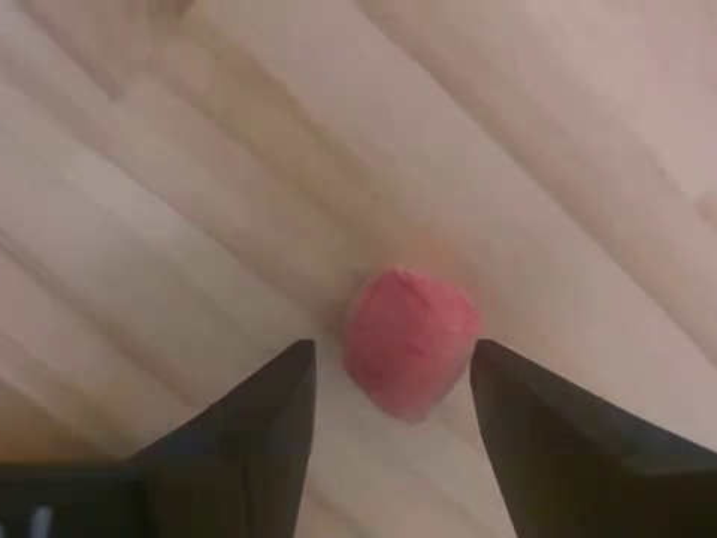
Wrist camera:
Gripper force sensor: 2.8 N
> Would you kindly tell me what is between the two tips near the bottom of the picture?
It is a small, rounded pinkish-red object with a slightly faceted look.
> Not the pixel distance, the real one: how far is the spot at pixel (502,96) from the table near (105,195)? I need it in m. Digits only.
0.092
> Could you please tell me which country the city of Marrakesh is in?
Morocco
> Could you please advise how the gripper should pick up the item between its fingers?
Center it, then close gently.
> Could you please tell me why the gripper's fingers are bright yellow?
They aren't yellow; they're dark, nearly black.
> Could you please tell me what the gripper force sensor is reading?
The gripper force sensor is reading 2.8 N.
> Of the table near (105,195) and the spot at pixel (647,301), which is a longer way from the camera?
spot at pixel (647,301)
